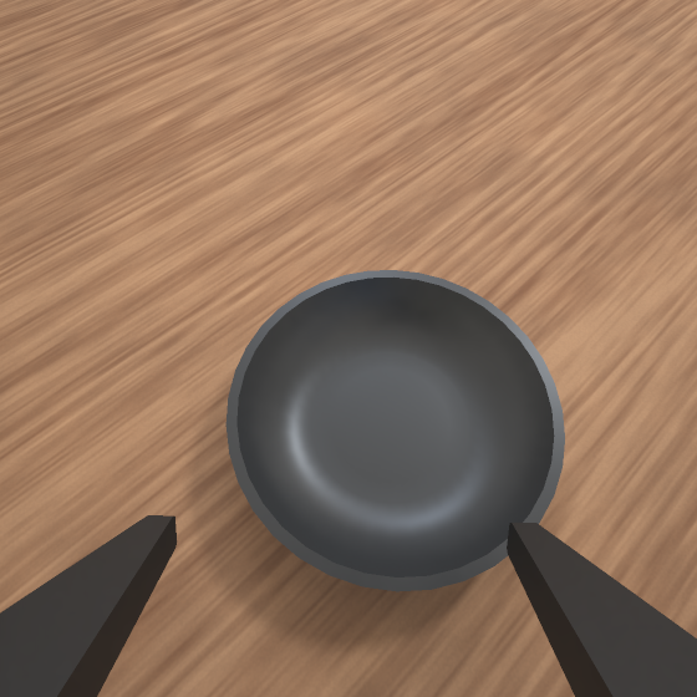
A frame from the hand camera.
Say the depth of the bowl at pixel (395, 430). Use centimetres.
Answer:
14.6
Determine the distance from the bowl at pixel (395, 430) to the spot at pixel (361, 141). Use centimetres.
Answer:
13.9
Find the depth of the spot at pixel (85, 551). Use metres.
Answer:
0.132
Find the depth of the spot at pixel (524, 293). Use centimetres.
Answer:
17.7
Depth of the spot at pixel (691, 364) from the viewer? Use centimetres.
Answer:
16.4
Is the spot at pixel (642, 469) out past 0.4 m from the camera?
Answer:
No
